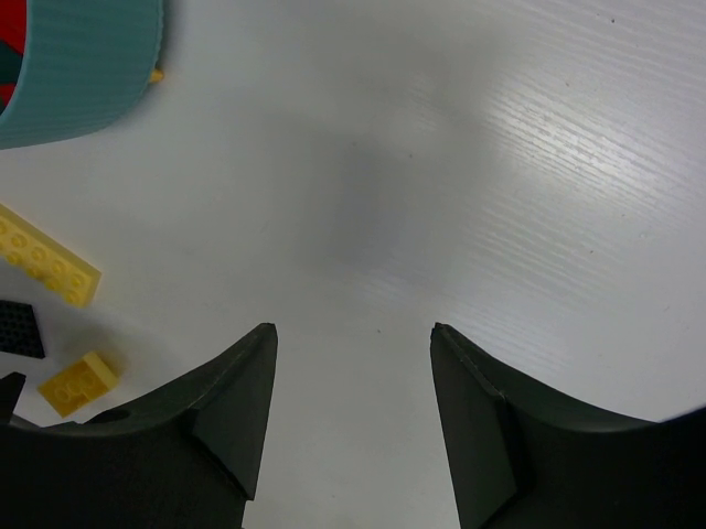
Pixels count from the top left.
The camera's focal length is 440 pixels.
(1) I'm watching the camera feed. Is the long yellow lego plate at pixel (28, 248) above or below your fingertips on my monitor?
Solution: Above.
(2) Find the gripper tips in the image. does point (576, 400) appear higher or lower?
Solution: Lower.
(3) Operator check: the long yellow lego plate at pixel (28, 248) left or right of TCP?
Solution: Left.
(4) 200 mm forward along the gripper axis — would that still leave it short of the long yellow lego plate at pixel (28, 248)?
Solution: Nope.
